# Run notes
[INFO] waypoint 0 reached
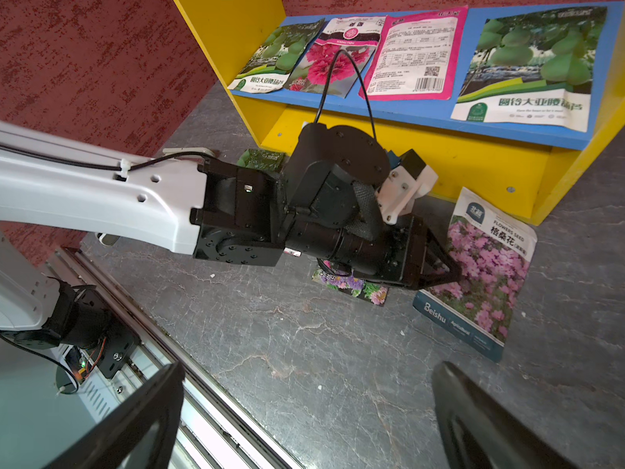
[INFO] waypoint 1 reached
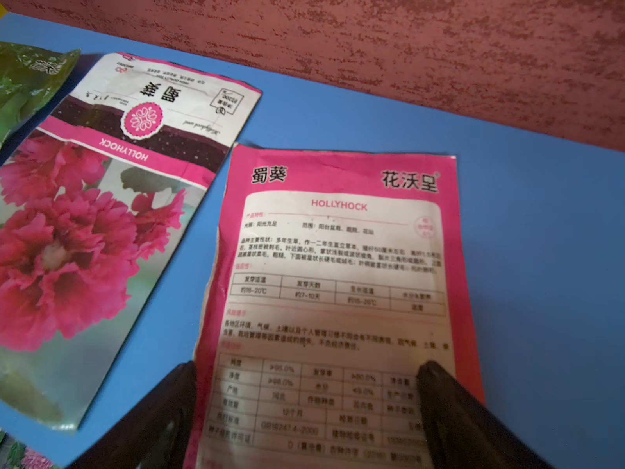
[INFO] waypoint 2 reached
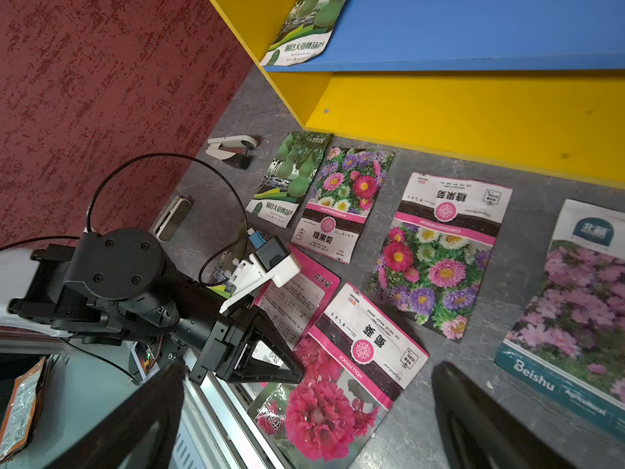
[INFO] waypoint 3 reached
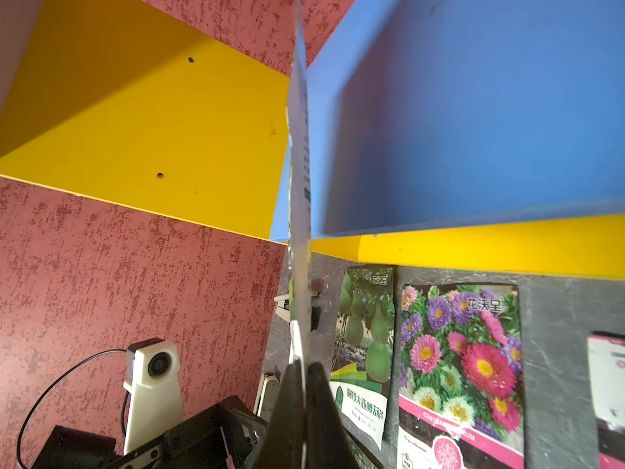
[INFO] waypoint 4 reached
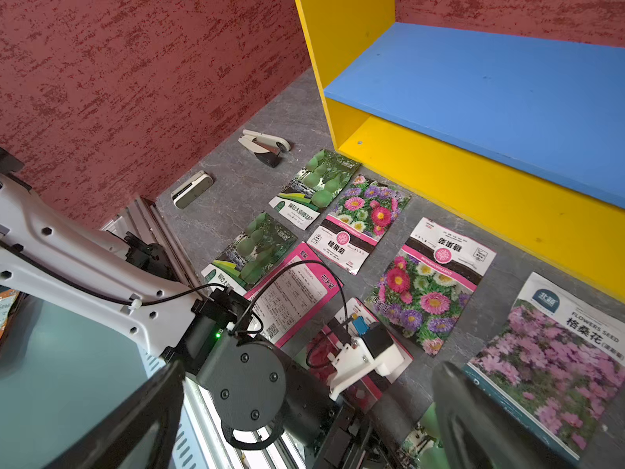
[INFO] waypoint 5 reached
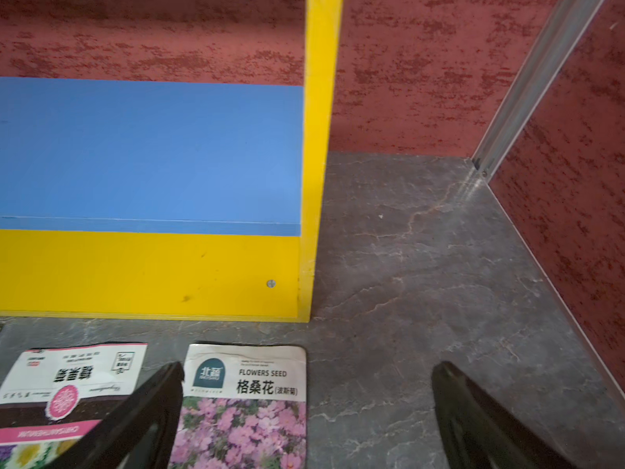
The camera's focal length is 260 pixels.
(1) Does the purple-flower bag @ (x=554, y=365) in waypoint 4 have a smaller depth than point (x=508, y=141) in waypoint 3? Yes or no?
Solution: no
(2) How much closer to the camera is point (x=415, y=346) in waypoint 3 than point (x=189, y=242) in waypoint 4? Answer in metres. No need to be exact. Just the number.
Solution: 0.30
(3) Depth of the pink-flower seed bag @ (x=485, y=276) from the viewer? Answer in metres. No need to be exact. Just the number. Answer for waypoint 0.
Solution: 0.34
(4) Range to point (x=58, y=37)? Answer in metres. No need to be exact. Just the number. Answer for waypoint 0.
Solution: 0.52
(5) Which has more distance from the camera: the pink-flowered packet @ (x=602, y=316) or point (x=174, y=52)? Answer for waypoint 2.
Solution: point (x=174, y=52)
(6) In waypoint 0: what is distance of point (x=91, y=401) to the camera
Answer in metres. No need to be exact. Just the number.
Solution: 0.42
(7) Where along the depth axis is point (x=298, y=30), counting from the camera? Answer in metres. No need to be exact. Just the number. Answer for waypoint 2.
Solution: 0.36
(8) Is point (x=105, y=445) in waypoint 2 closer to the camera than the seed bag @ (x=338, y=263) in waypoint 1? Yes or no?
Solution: yes
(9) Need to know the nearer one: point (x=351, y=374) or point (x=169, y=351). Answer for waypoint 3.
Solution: point (x=169, y=351)
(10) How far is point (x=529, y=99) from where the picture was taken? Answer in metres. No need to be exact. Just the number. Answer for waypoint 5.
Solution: 0.41
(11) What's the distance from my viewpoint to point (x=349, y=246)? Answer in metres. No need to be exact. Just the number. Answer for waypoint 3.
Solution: 0.37
